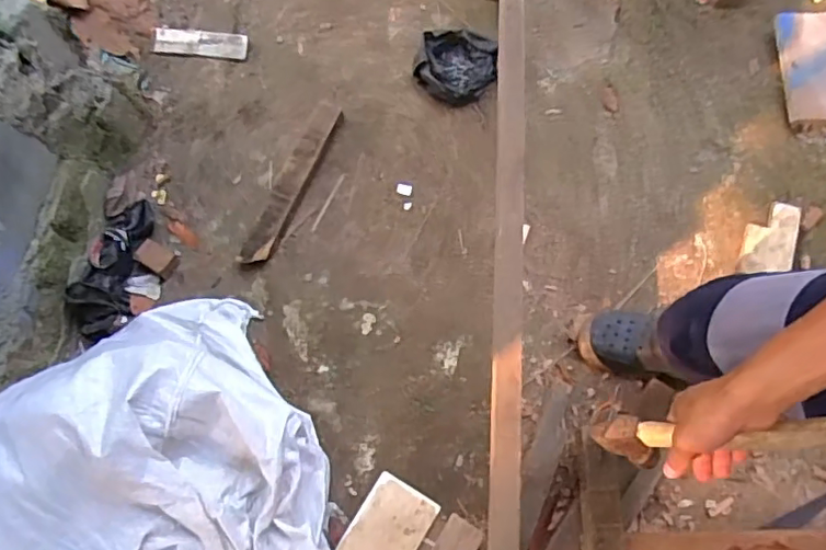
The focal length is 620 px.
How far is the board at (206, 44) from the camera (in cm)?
135.2
